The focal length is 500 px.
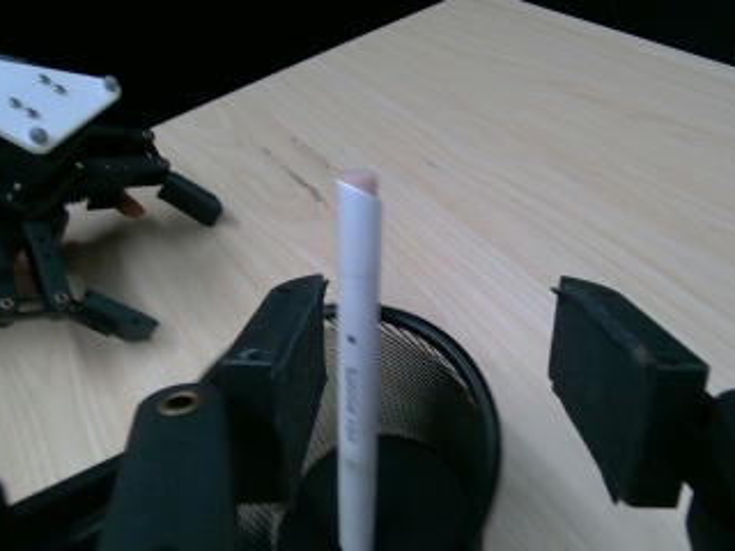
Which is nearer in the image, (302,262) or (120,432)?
(120,432)

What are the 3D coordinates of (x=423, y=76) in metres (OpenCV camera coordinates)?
(0.052, -0.181, 0.452)

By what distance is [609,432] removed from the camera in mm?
78

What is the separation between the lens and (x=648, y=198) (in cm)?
30.9

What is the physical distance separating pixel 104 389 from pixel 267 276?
108 mm

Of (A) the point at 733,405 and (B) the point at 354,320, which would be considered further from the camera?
(B) the point at 354,320

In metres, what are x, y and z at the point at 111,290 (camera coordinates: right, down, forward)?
(-0.164, 0.010, 0.327)

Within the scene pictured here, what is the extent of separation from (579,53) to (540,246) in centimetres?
25.2

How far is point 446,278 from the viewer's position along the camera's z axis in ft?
0.948

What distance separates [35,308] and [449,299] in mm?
214

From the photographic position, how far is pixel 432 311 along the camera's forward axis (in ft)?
0.904

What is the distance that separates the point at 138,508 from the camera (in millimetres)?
50

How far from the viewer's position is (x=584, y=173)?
333 mm

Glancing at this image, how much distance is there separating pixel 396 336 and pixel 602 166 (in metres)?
0.252

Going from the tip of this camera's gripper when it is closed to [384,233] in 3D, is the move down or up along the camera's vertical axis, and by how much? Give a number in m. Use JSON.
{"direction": "up", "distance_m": 0.034}

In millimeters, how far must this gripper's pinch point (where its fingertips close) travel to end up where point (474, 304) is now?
169

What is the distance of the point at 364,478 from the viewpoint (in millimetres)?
166

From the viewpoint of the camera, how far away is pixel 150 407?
65mm

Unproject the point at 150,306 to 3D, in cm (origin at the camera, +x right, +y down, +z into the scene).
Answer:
(-13.3, 1.9, 31.2)

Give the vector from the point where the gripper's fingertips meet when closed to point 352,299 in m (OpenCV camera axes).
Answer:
(-0.018, 0.000, 0.030)

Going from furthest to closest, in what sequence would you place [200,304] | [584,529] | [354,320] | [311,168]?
[311,168] > [200,304] > [584,529] > [354,320]

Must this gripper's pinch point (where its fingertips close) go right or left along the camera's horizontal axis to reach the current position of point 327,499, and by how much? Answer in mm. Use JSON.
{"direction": "left", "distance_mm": 30}

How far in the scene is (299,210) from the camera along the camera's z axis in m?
0.353

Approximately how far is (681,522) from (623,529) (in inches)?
0.88

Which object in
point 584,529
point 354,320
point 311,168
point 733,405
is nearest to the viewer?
point 733,405

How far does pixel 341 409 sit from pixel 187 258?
0.715 ft
